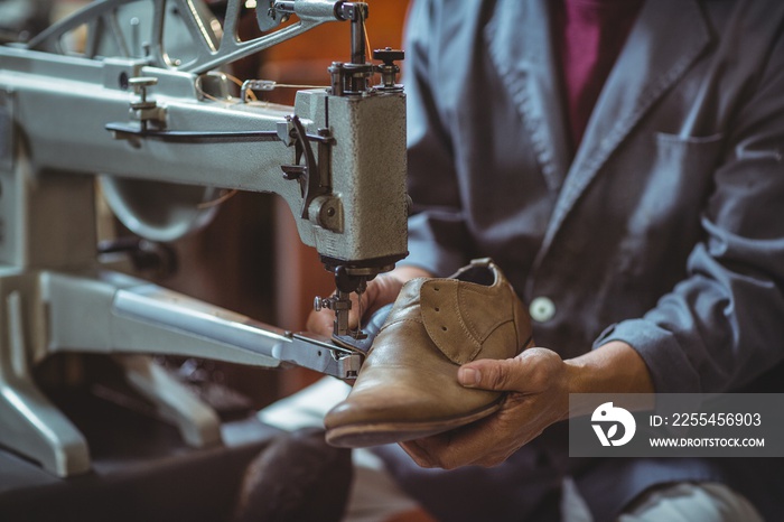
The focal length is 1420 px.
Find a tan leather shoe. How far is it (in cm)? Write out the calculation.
Pixel: (431, 357)
Edges: (346, 445), (507, 281)
Span in the image = sqrt((507 - 346)^2 + (445 - 281)^2) = 230 px
True span: about 22.0 cm
Depth = focal length * true span / span in the image = 1420 * 22.0 / 230 = 135.8 cm
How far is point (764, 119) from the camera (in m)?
1.720
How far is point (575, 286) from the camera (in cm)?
183.5
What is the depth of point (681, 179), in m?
1.768
